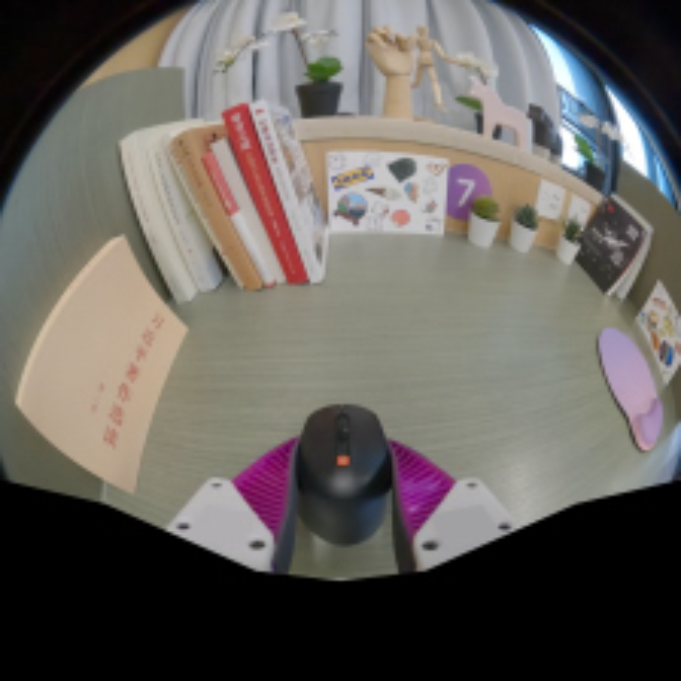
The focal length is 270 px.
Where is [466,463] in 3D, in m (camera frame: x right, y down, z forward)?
(0.103, 0.102, 0.184)

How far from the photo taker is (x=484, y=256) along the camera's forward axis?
400 millimetres

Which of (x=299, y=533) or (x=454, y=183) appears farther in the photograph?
(x=454, y=183)

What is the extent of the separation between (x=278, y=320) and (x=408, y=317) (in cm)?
15.1

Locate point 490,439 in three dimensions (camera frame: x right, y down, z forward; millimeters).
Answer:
(132, 88, 196)

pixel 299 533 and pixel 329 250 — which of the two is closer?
pixel 299 533

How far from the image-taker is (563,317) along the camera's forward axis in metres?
0.298

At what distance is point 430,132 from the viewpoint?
322 mm

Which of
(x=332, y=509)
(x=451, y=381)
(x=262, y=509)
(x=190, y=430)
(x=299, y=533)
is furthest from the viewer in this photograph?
(x=451, y=381)

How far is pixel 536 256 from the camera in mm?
421

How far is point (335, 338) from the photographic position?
28.0 cm

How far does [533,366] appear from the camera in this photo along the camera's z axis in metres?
0.244

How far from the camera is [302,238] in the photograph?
294 millimetres

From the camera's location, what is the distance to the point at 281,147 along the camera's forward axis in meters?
0.222

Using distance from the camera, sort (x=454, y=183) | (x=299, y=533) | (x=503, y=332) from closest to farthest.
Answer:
(x=299, y=533), (x=503, y=332), (x=454, y=183)

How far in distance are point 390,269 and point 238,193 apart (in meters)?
0.228

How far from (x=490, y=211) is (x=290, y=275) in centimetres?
36.6

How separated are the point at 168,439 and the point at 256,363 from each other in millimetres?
122

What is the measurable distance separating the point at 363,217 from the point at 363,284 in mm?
166

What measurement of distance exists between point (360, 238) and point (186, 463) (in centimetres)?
40.9

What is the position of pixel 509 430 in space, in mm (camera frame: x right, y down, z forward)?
(155, 84, 199)

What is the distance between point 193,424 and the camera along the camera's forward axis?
213 mm
